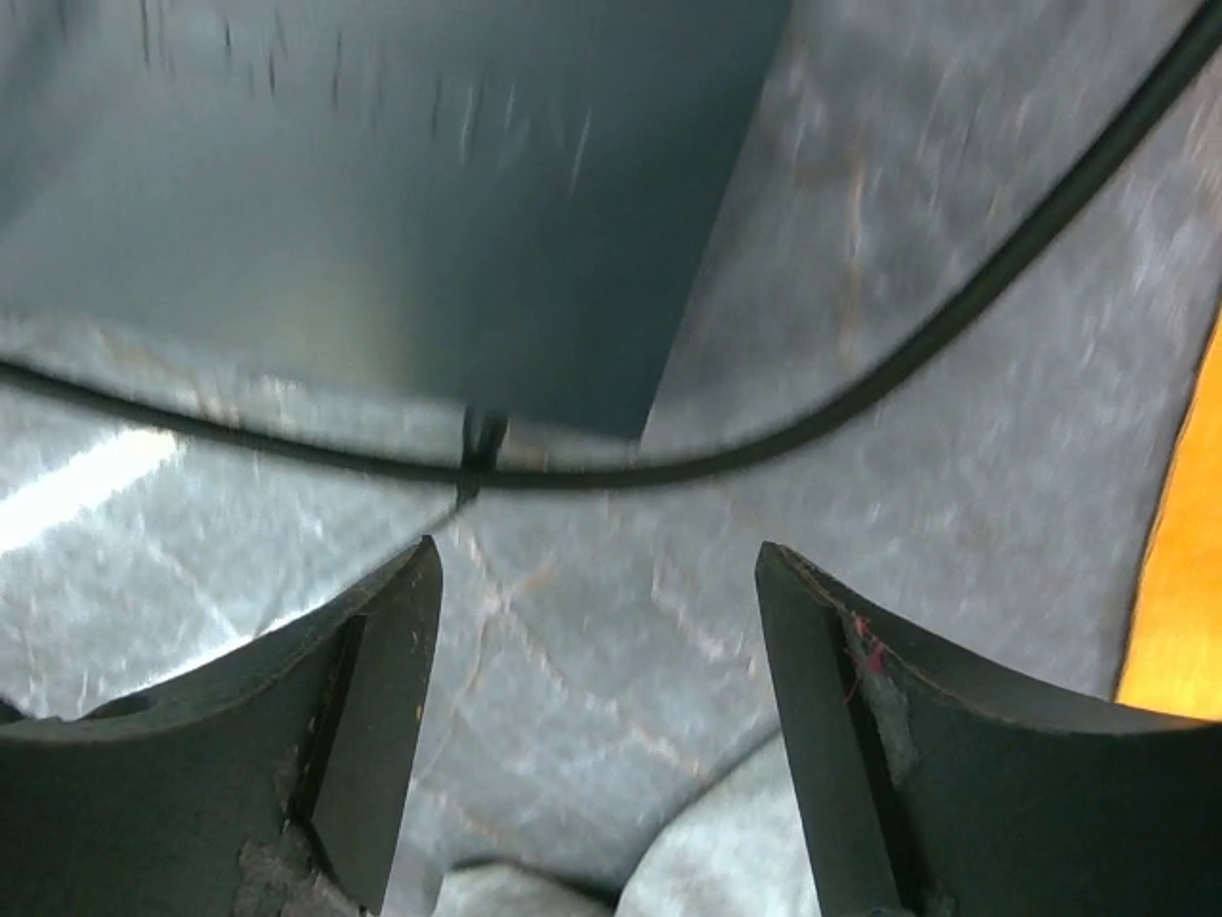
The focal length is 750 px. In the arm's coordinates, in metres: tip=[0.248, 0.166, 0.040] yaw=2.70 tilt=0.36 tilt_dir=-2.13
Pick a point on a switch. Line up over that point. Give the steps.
Switch: at (382, 193)
Spot straight below the gripper: (592, 484)
Error right in the picture ≈ -0.036 m
Error up in the picture ≈ 0.068 m
Picture right, in the arm's axes = (cos(yaw), sin(yaw)) = (cos(2.70), sin(2.70)) = (-0.904, 0.427)
Picture up, in the arm's axes = (-sin(yaw), cos(yaw)) = (-0.427, -0.904)
Move = error right × picture right + error up × picture up = -0.036 × (-0.904, 0.427) + 0.068 × (-0.427, -0.904) = (0.004, -0.077) m
Goal = tip + move = (0.248, 0.166) + (0.004, -0.077) = (0.252, 0.089) m
Length of the move = √(0.004² + (-0.077)²) = 0.077 m
Lined up before the move (within 0.02 m)? 0.077 ≥ 0.02, so no
